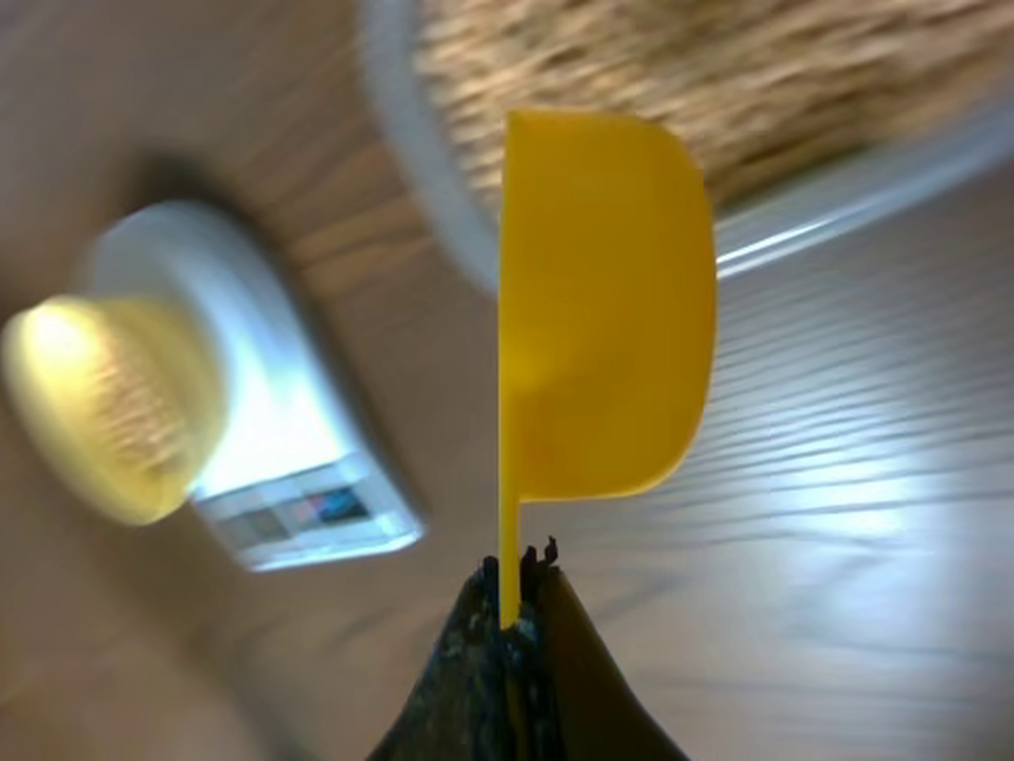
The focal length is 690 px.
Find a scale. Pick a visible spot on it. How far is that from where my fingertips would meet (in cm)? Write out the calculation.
Where the fingertips would meet: at (492, 628), depth ≈ 9.5 cm
Scale: at (296, 493), depth ≈ 39.7 cm
Ahead = object depth − fingertip depth = 39.7 − 9.5 = 30.2 cm
Right of the fingertips ≈ -11.4 cm
Down from the fingertips ≈ 3.3 cm
Distance = √(ahead² + right² + down²) = √(30.2² + (-11.4)² + 3.3²) = 32.4 cm
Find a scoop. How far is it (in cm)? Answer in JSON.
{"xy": [607, 212], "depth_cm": 9.2}
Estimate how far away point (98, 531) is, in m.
0.613
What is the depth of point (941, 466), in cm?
23.4
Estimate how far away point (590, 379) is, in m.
0.090
